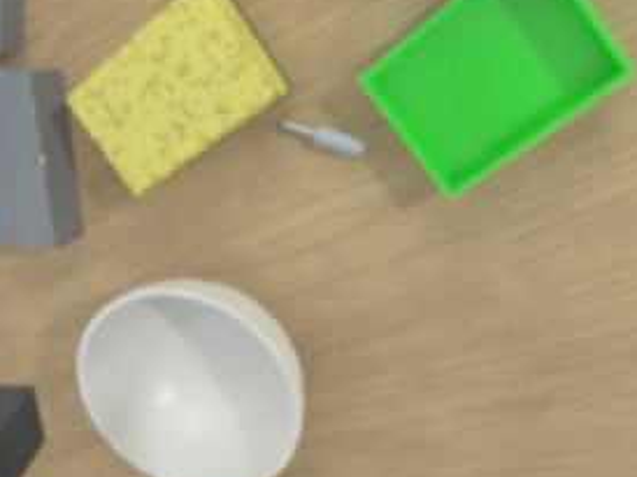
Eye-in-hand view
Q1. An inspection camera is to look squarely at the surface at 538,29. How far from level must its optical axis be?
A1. 90°.

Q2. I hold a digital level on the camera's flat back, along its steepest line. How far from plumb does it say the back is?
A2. 66°.

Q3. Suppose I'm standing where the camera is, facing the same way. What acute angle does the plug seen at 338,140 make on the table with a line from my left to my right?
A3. 16°.

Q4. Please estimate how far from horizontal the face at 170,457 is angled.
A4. 76°.

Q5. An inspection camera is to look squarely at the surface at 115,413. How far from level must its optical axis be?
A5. 12°.

